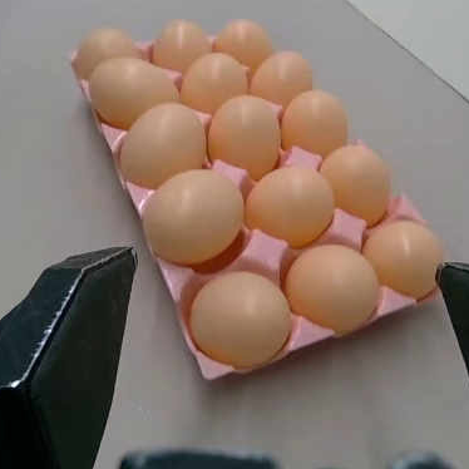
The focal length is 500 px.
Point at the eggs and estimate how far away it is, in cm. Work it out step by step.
Position in the image: (245, 137)
Edges: (212, 118), (280, 149)
Apparent size = sqrt((280 - 212)^2 + (149 - 118)^2) = 75 px
True size ≈ 4.0 cm
Distance from the camera = focal length * true size / apparent size = 500 * 4.0 / 75 = 26.7 cm
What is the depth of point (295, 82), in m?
0.305
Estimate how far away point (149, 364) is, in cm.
21.5
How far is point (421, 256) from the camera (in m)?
0.228
